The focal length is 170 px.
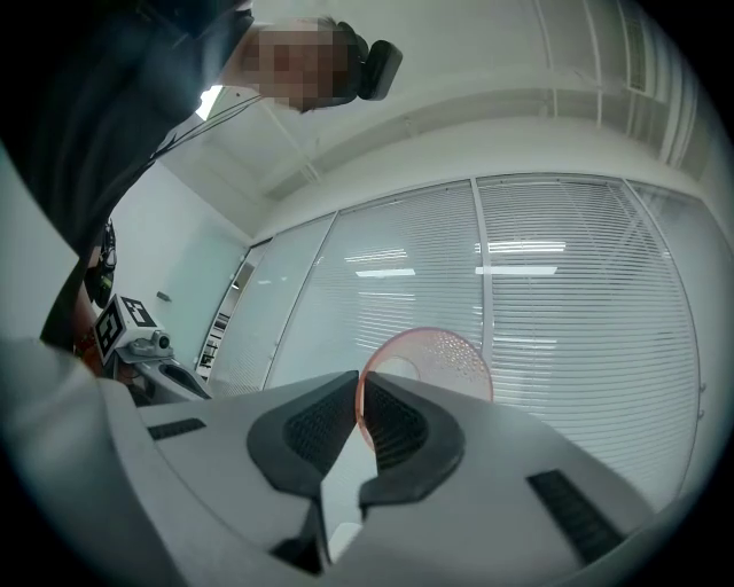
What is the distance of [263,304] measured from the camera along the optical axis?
1.380 meters

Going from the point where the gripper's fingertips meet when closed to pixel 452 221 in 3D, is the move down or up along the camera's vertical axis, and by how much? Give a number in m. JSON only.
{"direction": "up", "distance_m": 0.428}

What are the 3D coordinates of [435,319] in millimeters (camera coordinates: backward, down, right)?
(-673, 118, 283)

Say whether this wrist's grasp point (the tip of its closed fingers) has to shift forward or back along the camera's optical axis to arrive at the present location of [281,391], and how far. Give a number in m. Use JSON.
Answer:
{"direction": "back", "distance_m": 0.025}

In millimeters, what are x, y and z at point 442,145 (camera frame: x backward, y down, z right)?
(-1267, -1370, 718)

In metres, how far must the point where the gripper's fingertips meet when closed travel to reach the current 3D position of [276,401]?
0.051

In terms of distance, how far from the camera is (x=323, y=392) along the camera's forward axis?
0.281 ft

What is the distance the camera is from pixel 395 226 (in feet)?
3.462

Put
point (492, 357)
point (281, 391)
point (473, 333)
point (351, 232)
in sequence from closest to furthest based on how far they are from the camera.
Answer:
point (281, 391) → point (492, 357) → point (473, 333) → point (351, 232)

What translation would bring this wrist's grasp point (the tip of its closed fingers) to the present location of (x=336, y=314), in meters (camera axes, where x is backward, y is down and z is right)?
(-0.832, 0.081, -0.154)

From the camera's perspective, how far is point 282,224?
2.154m

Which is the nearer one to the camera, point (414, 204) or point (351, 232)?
point (414, 204)

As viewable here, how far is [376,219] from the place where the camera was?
1183mm

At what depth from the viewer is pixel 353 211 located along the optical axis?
1398mm

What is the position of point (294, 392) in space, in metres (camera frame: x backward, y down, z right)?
(-0.082, 0.056, -0.039)

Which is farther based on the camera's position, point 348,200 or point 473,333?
point 348,200

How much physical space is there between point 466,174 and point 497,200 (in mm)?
326

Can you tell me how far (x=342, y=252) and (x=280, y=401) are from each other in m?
1.159

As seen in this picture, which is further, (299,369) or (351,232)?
(351,232)

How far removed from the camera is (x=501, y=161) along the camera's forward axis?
33.34 inches

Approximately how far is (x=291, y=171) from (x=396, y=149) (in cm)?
162.0

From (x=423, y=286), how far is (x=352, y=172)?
181.1 cm

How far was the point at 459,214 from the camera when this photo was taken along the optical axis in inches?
33.50

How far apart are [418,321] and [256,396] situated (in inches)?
27.34

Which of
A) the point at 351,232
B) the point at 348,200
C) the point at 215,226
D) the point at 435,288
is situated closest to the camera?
the point at 435,288

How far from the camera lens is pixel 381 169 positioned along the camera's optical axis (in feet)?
5.013

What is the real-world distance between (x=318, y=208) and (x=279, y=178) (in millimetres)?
1454
